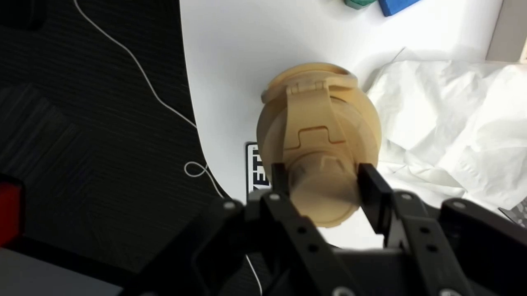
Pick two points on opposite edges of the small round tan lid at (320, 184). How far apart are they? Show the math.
True span ≈ 4.1 cm
Edge pixels: (300, 159), (347, 218)
Span in pixels = sqrt((347 - 300)^2 + (218 - 159)^2) = 75 px
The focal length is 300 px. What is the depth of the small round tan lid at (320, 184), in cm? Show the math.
Distance from the camera = focal length * true span / span in pixels = 300 * 4.1 / 75 = 16.4 cm
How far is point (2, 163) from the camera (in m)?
1.444
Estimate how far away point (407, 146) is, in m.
0.350
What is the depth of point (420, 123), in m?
0.338
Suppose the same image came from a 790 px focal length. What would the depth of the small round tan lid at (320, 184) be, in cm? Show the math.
Distance from the camera = focal length * true span / span in pixels = 790 * 4.1 / 75 = 43.2 cm
